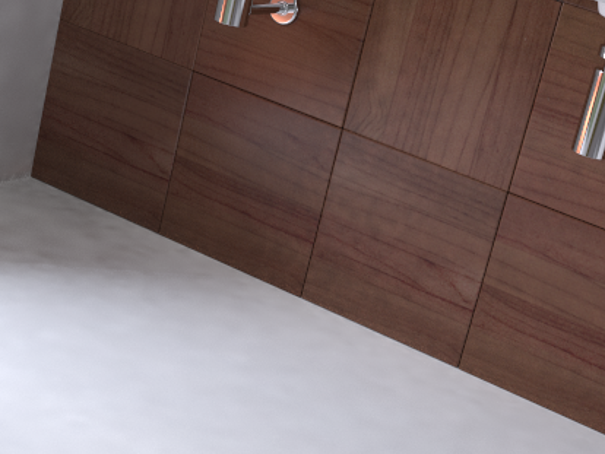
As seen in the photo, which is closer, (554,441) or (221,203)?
(554,441)

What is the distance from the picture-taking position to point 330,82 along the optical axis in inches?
86.2

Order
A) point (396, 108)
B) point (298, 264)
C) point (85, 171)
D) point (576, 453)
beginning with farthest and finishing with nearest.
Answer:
1. point (85, 171)
2. point (298, 264)
3. point (396, 108)
4. point (576, 453)

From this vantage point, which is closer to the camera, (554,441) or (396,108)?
(554,441)

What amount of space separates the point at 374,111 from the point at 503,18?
0.28 meters

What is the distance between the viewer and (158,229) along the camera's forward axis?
95.9 inches

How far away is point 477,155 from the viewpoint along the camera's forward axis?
6.80 ft

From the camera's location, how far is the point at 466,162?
209 cm

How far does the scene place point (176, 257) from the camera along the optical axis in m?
2.35

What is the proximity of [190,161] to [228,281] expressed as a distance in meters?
0.23

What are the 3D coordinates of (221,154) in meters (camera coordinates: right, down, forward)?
(-0.14, -0.13, 2.33)

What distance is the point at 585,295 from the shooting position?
6.62 ft

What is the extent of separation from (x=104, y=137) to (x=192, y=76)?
235mm

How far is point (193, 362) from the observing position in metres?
1.98

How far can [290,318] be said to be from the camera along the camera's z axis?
87.0 inches

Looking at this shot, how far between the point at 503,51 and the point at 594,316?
0.44m

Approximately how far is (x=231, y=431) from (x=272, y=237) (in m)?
0.56

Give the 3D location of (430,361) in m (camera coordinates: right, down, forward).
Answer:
(0.21, 0.22, 2.17)

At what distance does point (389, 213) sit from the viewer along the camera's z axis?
218 centimetres

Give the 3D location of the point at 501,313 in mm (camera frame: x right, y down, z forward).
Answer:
(325, 141, 2101)

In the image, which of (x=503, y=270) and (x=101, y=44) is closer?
(x=503, y=270)

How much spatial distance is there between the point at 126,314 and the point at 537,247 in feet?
2.15

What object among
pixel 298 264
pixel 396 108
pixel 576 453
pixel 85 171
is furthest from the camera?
pixel 85 171
